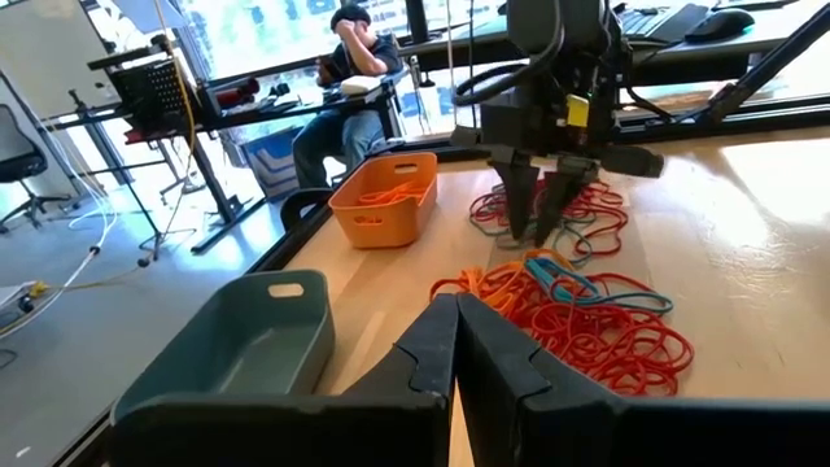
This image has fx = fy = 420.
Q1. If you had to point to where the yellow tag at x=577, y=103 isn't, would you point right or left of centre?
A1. left

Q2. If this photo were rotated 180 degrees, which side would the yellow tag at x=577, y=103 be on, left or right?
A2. left

